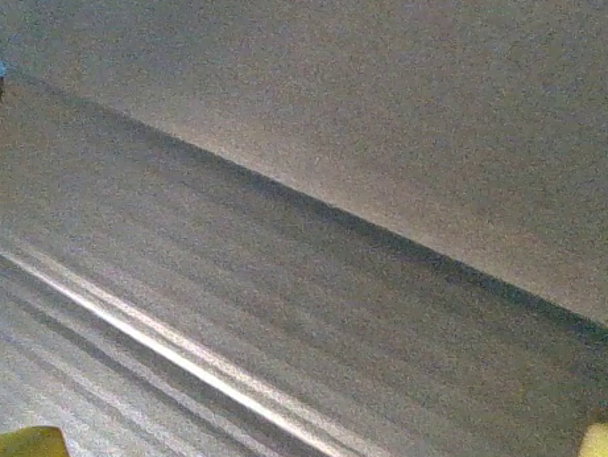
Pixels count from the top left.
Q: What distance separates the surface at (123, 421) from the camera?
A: 0.136 m
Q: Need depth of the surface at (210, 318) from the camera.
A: 0.124 m
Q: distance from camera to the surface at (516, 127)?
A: 0.096 m
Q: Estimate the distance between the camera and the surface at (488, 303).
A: 0.098 m
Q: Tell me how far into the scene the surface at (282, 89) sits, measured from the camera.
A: 0.114 m
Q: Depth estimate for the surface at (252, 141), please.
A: 0.117 m
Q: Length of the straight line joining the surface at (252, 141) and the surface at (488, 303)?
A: 0.061 m
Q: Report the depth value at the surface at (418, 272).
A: 0.104 m
